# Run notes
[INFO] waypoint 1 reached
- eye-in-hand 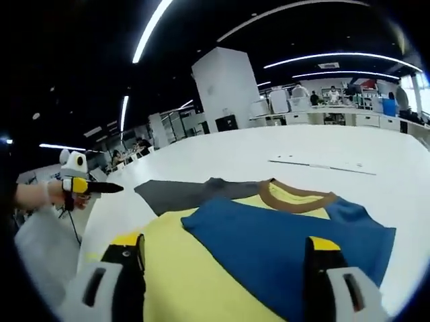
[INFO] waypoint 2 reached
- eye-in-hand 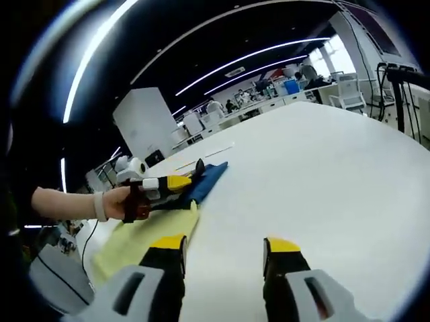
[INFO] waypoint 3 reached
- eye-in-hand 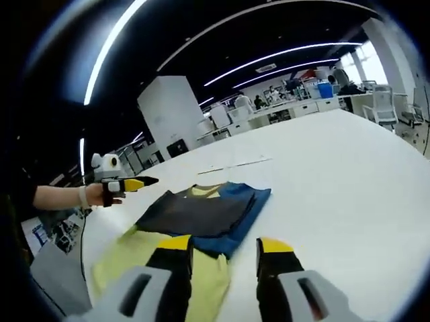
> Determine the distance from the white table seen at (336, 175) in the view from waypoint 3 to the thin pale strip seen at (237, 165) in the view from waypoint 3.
30.2 cm.
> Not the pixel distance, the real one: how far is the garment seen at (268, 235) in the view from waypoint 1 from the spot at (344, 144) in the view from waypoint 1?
42.8 cm.
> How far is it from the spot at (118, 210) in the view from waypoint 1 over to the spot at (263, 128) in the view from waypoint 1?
93.5 cm.
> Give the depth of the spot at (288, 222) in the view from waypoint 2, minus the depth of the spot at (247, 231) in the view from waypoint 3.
-6.1 cm.
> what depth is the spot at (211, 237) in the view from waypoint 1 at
17.5 cm.
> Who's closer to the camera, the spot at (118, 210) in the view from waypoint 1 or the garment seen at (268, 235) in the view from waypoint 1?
The garment seen at (268, 235) in the view from waypoint 1.
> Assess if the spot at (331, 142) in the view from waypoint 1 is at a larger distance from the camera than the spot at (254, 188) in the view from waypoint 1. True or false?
True.
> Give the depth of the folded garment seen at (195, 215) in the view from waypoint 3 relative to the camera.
27.6 cm.
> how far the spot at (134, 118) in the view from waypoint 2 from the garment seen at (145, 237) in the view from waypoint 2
327.9 cm.
